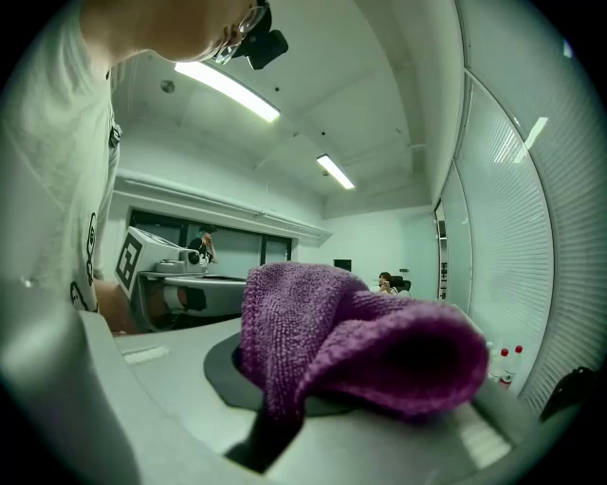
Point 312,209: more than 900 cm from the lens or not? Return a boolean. False
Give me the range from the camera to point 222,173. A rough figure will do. Estimated at 230 cm.
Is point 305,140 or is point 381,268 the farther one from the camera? Point 381,268 is more distant.
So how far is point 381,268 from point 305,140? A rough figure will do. My estimate is 328 cm.
